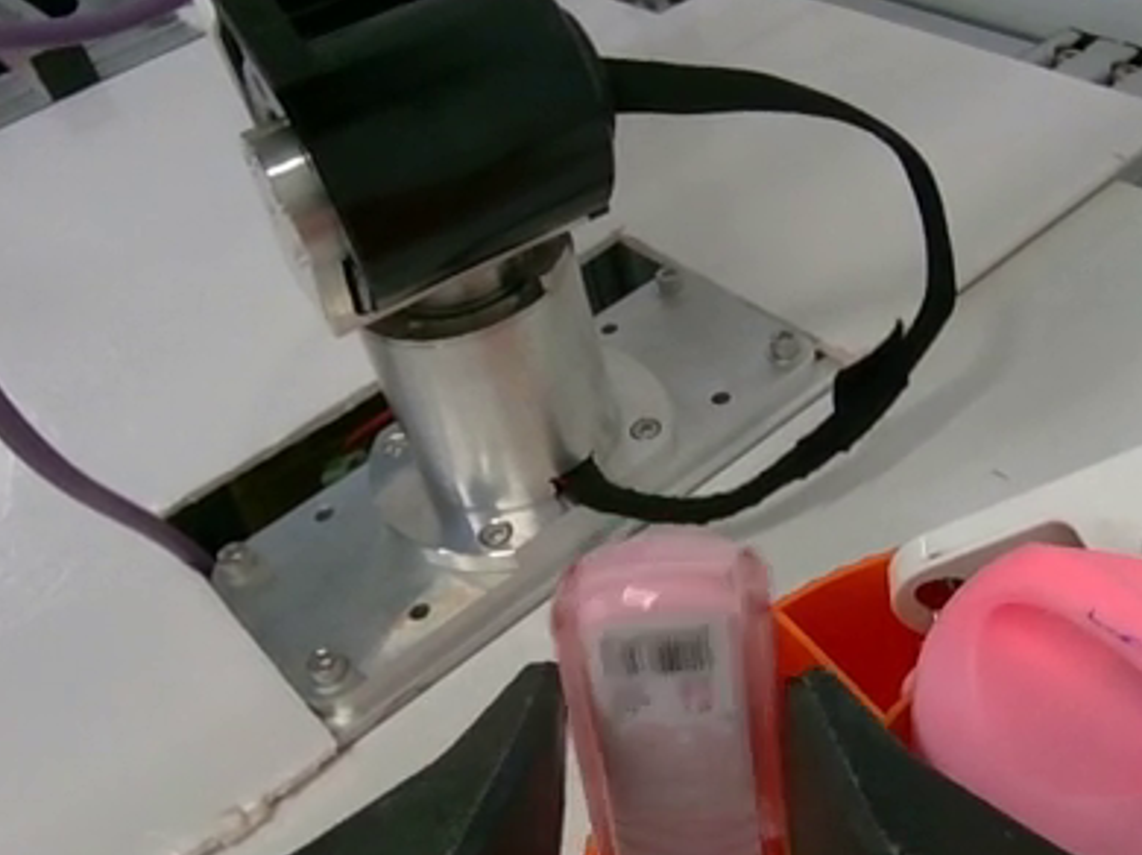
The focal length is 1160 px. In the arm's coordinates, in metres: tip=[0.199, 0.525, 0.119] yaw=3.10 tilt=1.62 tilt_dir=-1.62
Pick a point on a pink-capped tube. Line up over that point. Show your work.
Pink-capped tube: pixel (663, 613)
Going straight down, the gripper lands at: (673, 700)
Error right in the picture ≈ 0.003 m
Error up in the picture ≈ -0.006 m (as if seen from straight overhead; perspective puts the point's pixel above the landing spot)
Picture right, in the arm's axes = (cos(yaw), sin(yaw)) = (cos(3.10), sin(3.10)) = (-0.999, 0.042)
Picture up, in the arm's axes = (-sin(yaw), cos(yaw)) = (-0.042, -0.999)
Move = error right × picture right + error up × picture up = 0.003 × (-0.999, 0.042) + (-0.006) × (-0.042, -0.999) = (-0.003, 0.006) m
Goal = tip + move = (0.199, 0.525) + (-0.003, 0.006) = (0.196, 0.531) m
Distance to move = √((-0.003)² + 0.006²) = 0.007 m
Lined up already (within 0.02 m)? 0.007 < 0.02, so yes
